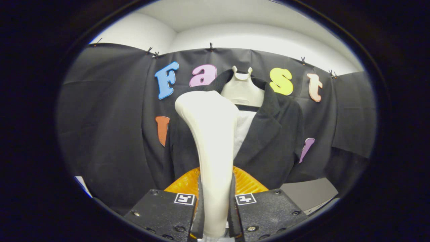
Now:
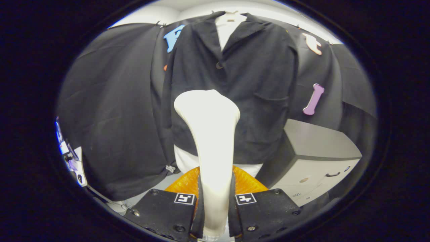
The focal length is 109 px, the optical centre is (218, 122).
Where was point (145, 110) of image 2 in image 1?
[139, 158]
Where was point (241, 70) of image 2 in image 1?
hidden
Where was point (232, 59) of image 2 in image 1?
hidden
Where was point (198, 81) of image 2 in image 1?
hidden
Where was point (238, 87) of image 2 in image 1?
hidden
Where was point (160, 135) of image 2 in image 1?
[154, 179]
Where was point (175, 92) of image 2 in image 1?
hidden
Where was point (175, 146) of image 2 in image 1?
hidden
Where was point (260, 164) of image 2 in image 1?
hidden
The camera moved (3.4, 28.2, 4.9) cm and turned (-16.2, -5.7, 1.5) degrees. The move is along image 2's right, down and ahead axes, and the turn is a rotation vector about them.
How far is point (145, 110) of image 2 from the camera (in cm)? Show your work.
In image 1: (139, 158)
Lens distortion: too large to triangulate
Estimated depth ~ 78.8 cm
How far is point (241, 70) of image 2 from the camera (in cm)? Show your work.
In image 1: hidden, so can't triangulate
Estimated depth ~ 23.0 cm
